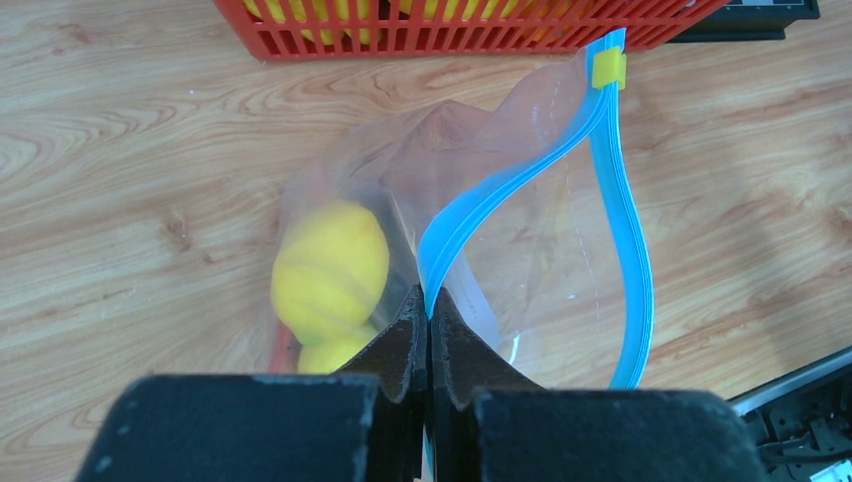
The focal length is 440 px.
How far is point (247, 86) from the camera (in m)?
0.361
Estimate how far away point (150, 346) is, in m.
0.325
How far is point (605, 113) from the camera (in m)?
0.154
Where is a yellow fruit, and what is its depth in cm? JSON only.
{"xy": [333, 261], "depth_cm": 26.3}
